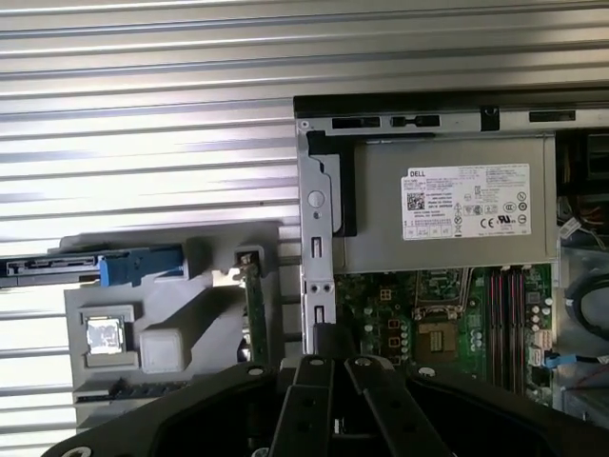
From the look of it, the narrow green ram stick near 254,305 is 312 millimeters from the camera.
The distance between the camera and the spot at pixel 462,390 comes out to 100 millimeters.
Looking through the camera, the spot at pixel 391,249 is about 224 millimeters away.
Between the spot at pixel 152,128 and the spot at pixel 313,100, the nearer to the camera turns out to be the spot at pixel 313,100.
The camera depth at the spot at pixel 497,273 is 362 millimeters.
From where the picture was taken, the spot at pixel 427,434 is about 76 millimeters away.
